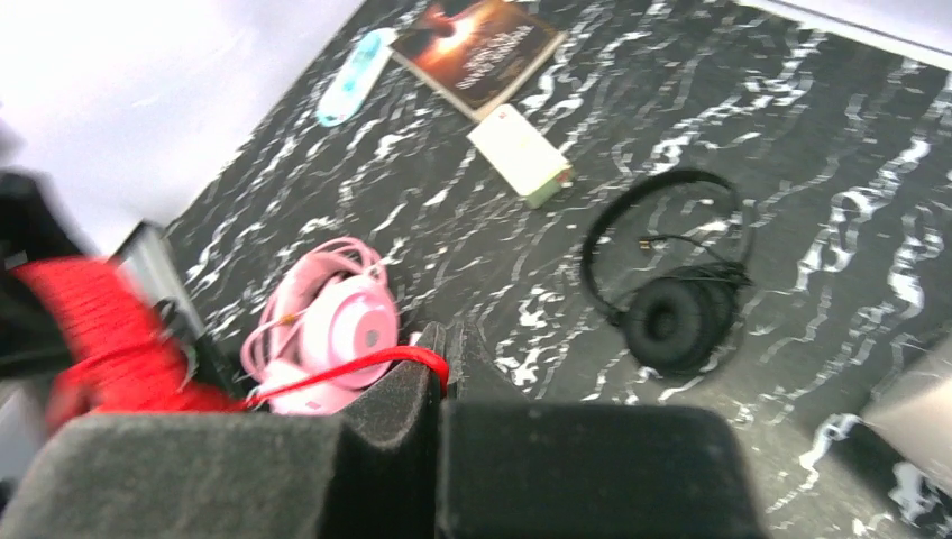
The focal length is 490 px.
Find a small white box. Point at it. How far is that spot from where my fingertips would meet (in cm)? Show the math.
Where the fingertips would meet: at (451, 332), depth ≈ 14.9 cm
Small white box: at (513, 146), depth ≈ 51.1 cm
Ahead = object depth - fingertip depth = 51.1 - 14.9 = 36.2 cm
Right of the fingertips ≈ 4.6 cm
Down from the fingertips ≈ -15.2 cm
Total distance = sqrt(ahead^2 + right^2 + down^2) = sqrt(36.2^2 + 4.6^2 + (-15.2)^2) = 39.5 cm
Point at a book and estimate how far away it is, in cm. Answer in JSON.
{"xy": [474, 47], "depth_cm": 61.5}
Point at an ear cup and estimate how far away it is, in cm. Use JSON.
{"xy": [351, 320], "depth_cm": 45.9}
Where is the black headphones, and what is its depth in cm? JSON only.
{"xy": [676, 320], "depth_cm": 35.4}
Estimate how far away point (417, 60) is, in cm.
64.8
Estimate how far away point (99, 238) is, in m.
0.797
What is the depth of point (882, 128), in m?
0.402
